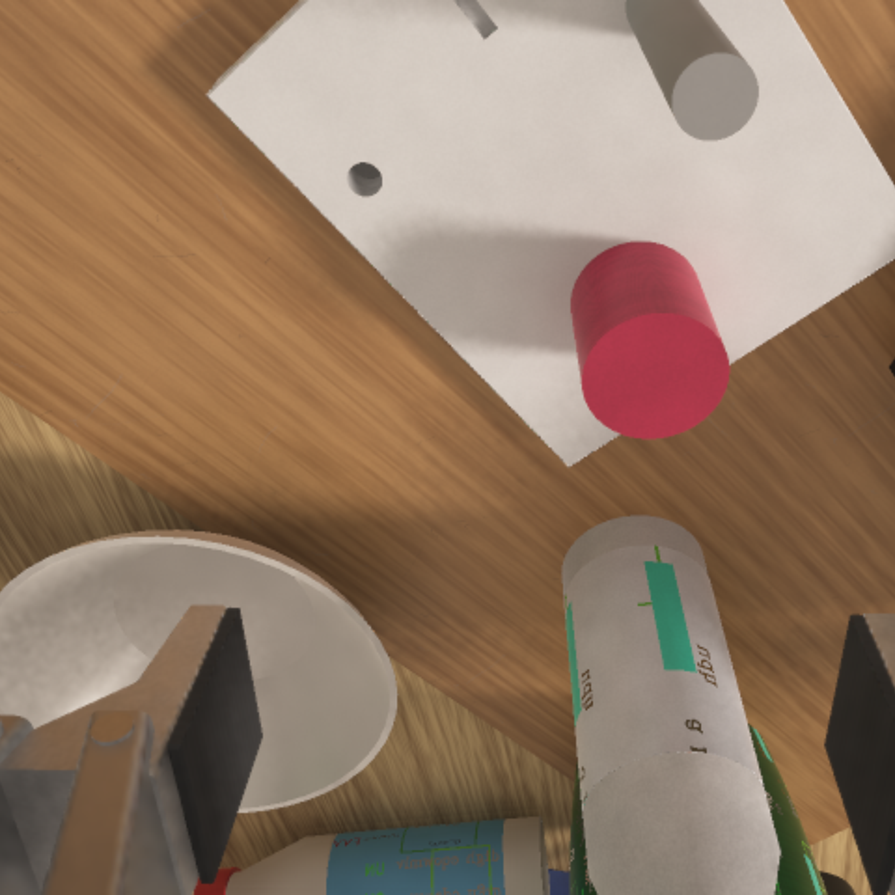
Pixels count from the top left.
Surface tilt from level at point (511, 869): 70 deg
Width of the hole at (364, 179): 0.009 m
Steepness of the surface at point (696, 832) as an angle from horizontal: 70 deg
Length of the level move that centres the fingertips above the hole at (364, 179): 0.041 m
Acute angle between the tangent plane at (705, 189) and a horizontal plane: 0 deg
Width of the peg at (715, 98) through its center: 0.015 m
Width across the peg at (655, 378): 0.035 m
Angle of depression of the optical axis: 54 deg
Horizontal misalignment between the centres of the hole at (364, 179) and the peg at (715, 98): 0.080 m
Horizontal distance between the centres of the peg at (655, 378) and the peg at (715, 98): 0.075 m
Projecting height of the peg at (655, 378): 0.039 m
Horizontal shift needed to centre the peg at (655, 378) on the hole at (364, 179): 0.078 m
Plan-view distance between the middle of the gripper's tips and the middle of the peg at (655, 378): 0.037 m
